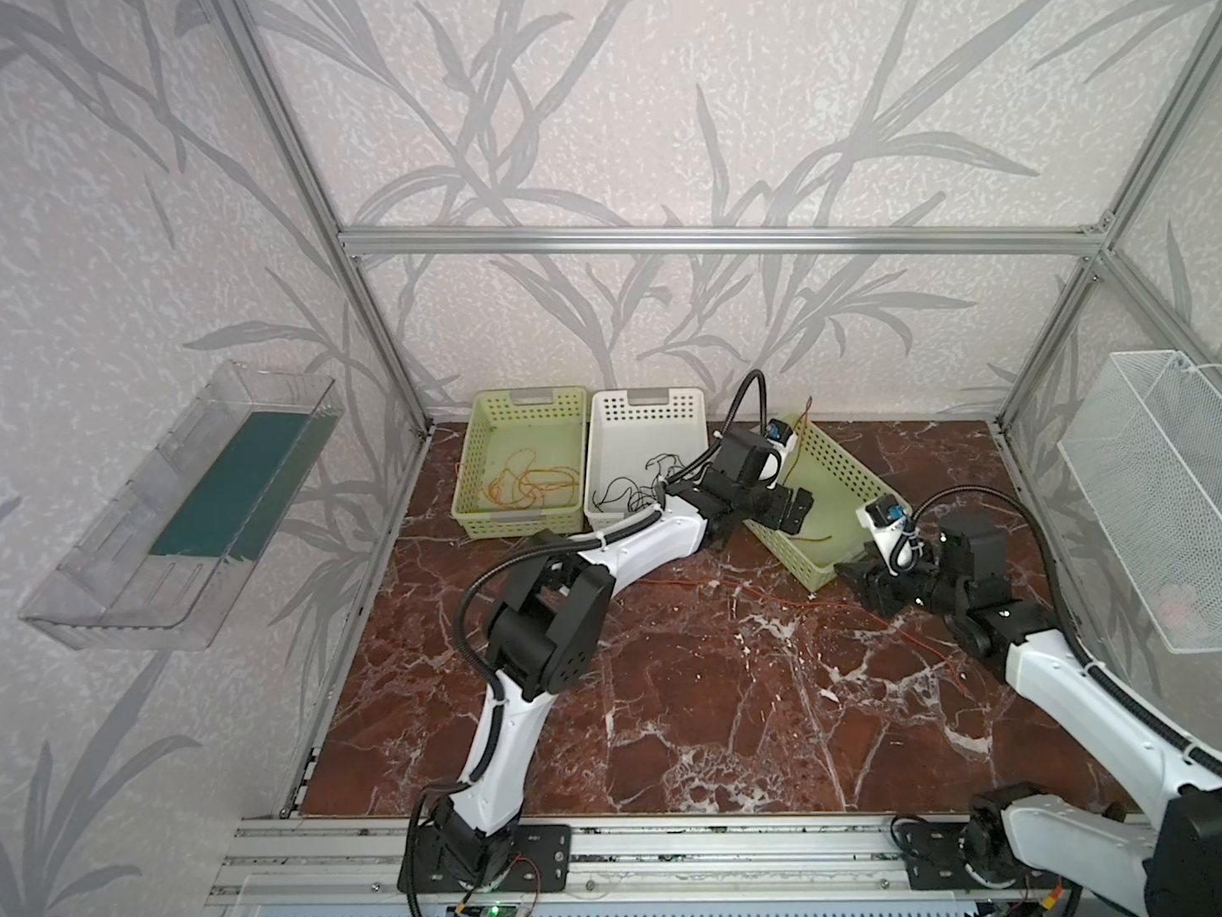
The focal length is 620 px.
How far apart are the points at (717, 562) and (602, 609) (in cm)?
48.4
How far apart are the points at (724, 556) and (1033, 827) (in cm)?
55.3
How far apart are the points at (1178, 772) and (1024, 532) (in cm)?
68.8
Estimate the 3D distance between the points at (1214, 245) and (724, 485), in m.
0.713
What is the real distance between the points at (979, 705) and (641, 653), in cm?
49.2
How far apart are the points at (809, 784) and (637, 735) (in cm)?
23.8
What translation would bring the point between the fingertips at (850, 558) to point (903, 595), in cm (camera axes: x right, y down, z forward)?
3.6, 2.9, -10.9
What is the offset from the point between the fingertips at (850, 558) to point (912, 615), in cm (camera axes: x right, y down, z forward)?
12.9, 10.6, 11.5
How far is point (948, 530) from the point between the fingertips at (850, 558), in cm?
20.4
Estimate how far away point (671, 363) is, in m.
1.178
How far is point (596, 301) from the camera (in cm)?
107.8
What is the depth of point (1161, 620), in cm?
74.3
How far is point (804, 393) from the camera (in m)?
1.235
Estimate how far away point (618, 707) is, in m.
0.877
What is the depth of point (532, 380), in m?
1.219
